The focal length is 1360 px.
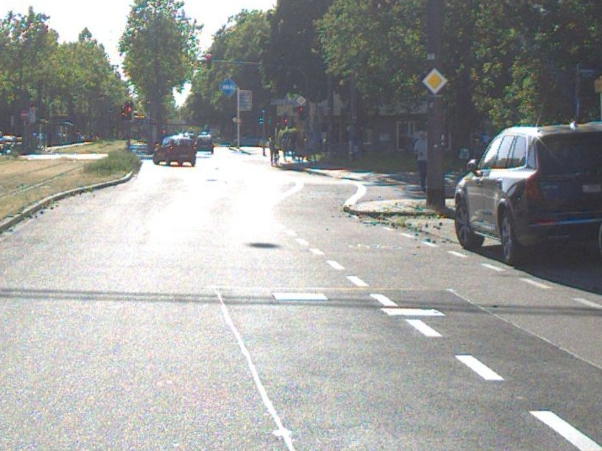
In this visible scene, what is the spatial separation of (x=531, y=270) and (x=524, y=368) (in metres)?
7.81

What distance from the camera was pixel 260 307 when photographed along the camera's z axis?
1244 cm

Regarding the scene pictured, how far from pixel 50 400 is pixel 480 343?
3730 mm

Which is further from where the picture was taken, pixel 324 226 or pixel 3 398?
pixel 324 226

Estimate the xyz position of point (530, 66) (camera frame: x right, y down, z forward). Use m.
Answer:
(10.43, -6.96, 62.75)

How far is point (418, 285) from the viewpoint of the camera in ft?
48.5

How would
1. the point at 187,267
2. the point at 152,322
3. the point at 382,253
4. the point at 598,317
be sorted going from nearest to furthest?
the point at 152,322, the point at 598,317, the point at 187,267, the point at 382,253

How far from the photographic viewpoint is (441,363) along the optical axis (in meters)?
9.45

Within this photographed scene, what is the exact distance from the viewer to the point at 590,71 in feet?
153

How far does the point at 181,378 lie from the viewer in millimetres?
8666

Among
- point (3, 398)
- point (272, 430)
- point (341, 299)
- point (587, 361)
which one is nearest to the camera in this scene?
point (272, 430)

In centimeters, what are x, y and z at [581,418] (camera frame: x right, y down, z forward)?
(153, 100, 767)

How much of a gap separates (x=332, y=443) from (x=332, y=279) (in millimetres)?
8382

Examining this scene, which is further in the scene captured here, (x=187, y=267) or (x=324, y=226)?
(x=324, y=226)

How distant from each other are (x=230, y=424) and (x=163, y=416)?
1.40 feet

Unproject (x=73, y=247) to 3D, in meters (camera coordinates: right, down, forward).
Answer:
(-3.15, 0.30, 18.68)

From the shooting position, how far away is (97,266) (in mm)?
16110

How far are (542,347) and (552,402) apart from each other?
223cm

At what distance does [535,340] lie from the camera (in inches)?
422

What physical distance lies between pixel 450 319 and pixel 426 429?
4533 millimetres

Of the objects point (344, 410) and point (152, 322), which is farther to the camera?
point (152, 322)

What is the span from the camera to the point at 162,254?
18137 millimetres

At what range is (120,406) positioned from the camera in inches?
307
